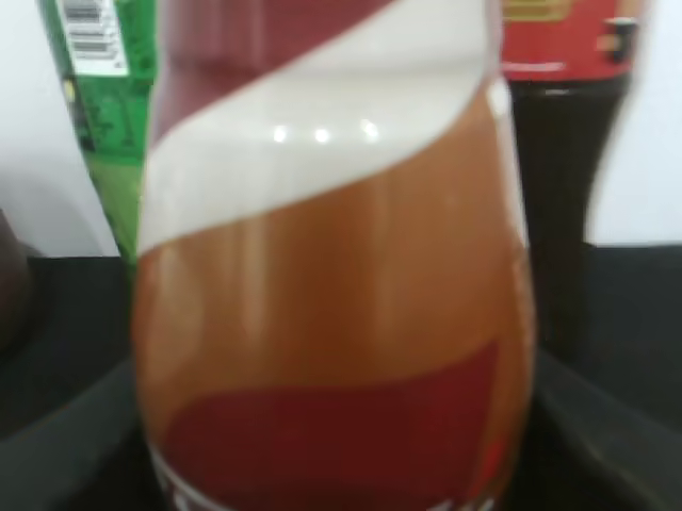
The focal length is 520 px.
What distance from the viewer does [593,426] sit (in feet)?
0.23

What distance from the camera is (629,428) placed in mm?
70

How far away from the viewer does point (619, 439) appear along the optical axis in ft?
0.22
